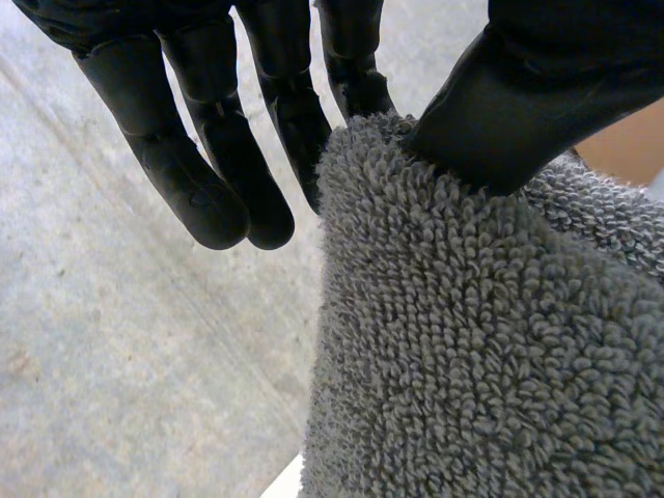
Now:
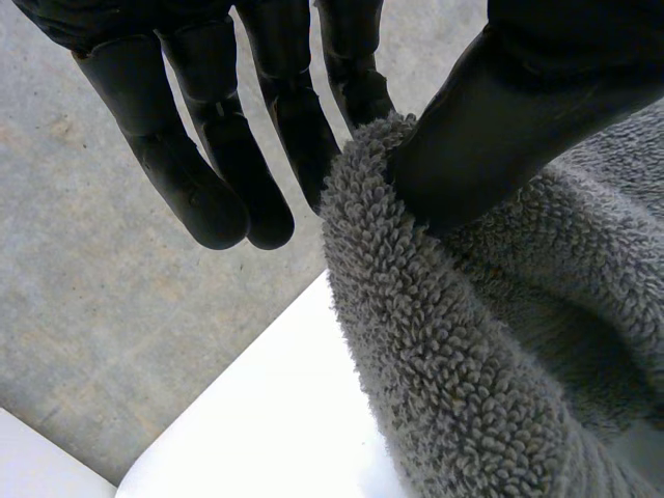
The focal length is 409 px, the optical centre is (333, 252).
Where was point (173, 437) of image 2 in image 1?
out of view
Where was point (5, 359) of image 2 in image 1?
out of view
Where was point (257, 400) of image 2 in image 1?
out of view
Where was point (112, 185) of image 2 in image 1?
[57, 417]
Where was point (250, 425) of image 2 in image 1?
out of view
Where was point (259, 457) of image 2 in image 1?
out of view
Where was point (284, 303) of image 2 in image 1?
out of view
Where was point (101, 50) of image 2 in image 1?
on the gripper
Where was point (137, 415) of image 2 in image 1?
out of view
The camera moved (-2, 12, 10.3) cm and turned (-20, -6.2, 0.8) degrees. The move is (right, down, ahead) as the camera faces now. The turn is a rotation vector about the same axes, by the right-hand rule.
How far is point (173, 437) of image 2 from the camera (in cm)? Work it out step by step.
Same point in image 1: out of view, so can't triangulate
Estimated depth: about 58.0 cm
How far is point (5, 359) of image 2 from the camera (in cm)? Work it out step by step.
Same point in image 1: out of view, so can't triangulate
Estimated depth: about 55.4 cm
